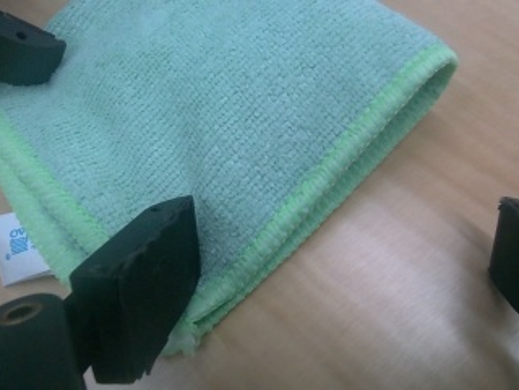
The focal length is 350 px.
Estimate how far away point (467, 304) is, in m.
0.097
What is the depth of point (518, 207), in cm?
7.8
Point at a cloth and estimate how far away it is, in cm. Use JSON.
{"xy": [239, 103], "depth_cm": 9.6}
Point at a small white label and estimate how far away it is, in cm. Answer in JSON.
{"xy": [21, 265], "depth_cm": 10.3}
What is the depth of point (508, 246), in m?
0.079
